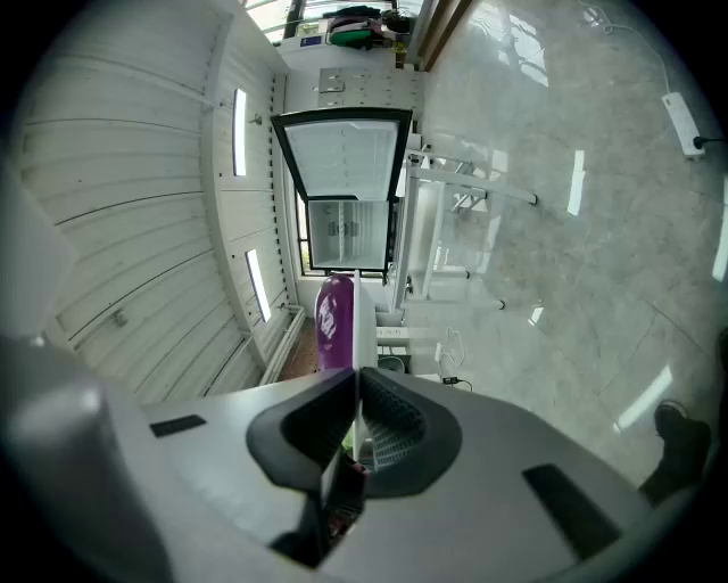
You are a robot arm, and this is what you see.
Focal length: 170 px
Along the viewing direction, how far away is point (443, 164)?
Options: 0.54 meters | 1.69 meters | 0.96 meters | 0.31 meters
1.69 meters
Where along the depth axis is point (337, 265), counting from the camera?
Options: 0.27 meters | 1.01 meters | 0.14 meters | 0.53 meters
1.01 meters
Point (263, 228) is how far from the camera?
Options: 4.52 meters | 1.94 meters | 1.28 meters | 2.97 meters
2.97 meters
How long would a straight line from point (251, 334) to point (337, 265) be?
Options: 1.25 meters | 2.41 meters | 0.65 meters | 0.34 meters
2.41 meters
